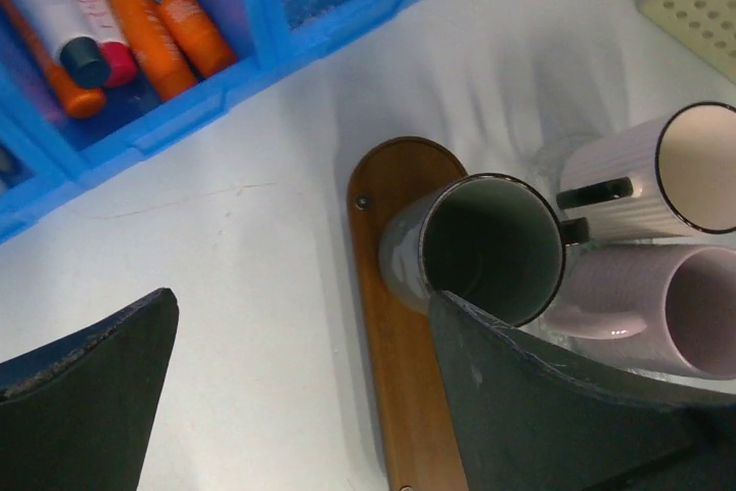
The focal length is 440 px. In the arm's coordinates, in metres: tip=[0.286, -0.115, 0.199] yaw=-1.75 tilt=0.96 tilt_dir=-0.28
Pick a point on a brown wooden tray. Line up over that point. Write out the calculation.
Brown wooden tray: at (409, 168)
Spot straight below the gripper: (269, 292)
Gap right in the picture ≈ 0.105 m
Gap up in the picture ≈ 0.094 m
Picture right, in the arm's axes = (cos(yaw), sin(yaw)) = (cos(-1.75), sin(-1.75)) = (-0.178, -0.984)
Picture up, in the arm's axes = (-sin(yaw), cos(yaw)) = (0.984, -0.178)
Move = gap right · picture right + gap up · picture up = 0.105 · (-0.178, -0.984) + 0.094 · (0.984, -0.178) = (0.074, -0.120) m
New position = tip + move = (0.286, -0.115) + (0.074, -0.120) = (0.360, -0.235) m
Distance to move = √(0.074² + (-0.120)²) = 0.141 m
Already lined up (within 0.02 m)? 0.141 ≥ 0.02, so no
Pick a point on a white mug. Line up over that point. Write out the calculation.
White mug: at (650, 178)
Spot straight below the gripper: (269, 292)
Gap right in the picture ≈ 0.243 m
Gap up in the picture ≈ 0.073 m
Picture right, in the arm's axes = (cos(yaw), sin(yaw)) = (cos(-1.75), sin(-1.75)) = (-0.178, -0.984)
Picture up, in the arm's axes = (-sin(yaw), cos(yaw)) = (0.984, -0.178)
Move = gap right · picture right + gap up · picture up = 0.243 · (-0.178, -0.984) + 0.073 · (0.984, -0.178) = (0.029, -0.252) m
New position = tip + move = (0.286, -0.115) + (0.029, -0.252) = (0.315, -0.367) m
Distance to move = √(0.029² + (-0.252)²) = 0.254 m
Already lined up (within 0.02 m)? 0.254 ≥ 0.02, so no
